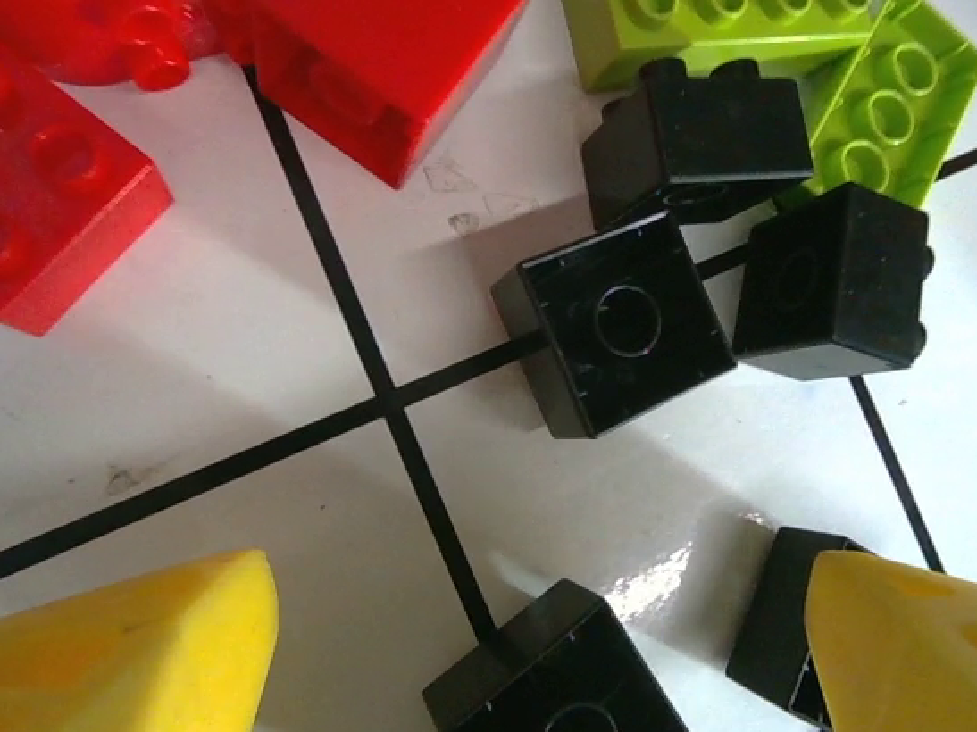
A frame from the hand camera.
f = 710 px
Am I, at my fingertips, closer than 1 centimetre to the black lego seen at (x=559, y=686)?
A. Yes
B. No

B

